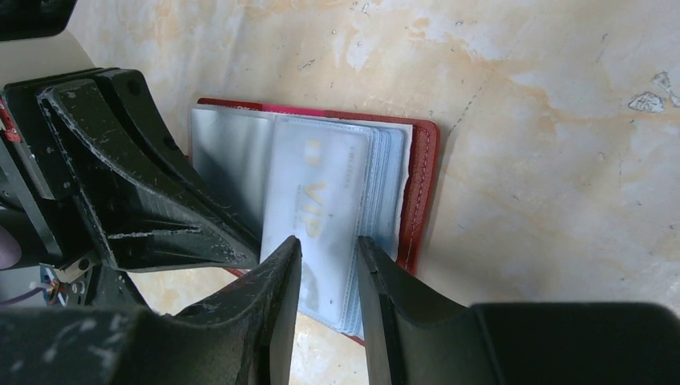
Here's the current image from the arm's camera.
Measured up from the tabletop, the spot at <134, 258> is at 5 cm.
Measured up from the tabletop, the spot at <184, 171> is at 4 cm.
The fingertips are 2 cm off the tabletop.
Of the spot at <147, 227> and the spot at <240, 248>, the spot at <147, 227> is higher.
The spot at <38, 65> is 9 cm above the tabletop.
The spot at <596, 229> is 0 cm above the tabletop.
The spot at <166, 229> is 4 cm above the tabletop.
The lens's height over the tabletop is 14 cm.
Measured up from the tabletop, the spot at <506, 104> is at 0 cm.
